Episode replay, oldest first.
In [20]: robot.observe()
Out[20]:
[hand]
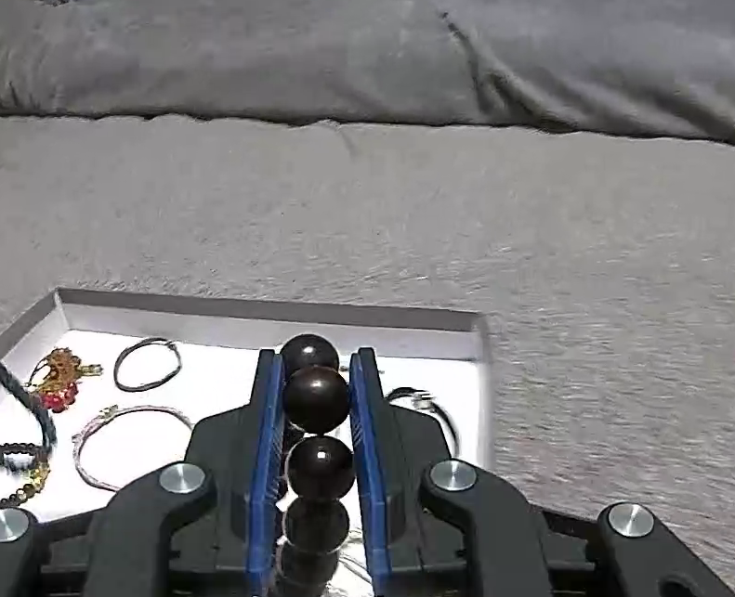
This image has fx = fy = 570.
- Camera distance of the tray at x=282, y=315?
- ~13.3 inches.
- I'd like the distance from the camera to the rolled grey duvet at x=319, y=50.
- ~28.0 inches.
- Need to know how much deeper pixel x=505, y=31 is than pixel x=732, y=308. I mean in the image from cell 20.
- ~12.5 inches.
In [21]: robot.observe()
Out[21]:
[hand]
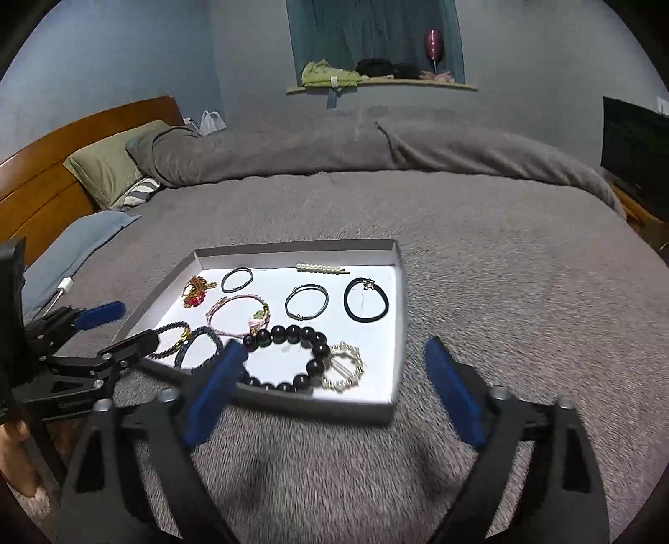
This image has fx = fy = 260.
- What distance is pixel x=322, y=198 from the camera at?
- ~20.1 inches.
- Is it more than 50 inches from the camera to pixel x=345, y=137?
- No.
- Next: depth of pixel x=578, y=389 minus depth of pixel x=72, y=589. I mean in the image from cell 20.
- ~9.5 inches.
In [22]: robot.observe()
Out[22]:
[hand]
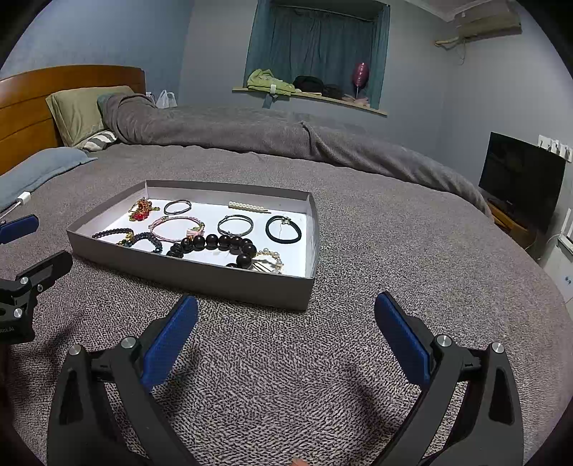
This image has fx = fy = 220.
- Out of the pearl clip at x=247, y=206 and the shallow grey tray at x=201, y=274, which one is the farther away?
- The pearl clip.
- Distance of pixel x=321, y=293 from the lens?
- ~7.5 inches.
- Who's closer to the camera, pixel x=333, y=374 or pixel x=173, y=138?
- Pixel x=333, y=374.
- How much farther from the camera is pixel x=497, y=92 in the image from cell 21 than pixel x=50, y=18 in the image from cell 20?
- 18.3 inches.
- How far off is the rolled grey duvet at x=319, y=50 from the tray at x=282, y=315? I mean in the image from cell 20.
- ~19.8 inches.
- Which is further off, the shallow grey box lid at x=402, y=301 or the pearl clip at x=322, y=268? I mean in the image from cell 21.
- The pearl clip.
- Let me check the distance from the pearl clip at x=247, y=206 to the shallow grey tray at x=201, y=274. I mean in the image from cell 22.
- ~7.0 inches.
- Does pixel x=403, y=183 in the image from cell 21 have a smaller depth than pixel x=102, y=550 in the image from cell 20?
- No.
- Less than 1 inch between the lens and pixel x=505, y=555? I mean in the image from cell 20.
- No.
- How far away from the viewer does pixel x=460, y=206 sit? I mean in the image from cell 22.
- ~20.8 inches.
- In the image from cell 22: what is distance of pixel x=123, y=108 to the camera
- ~29.8 inches.
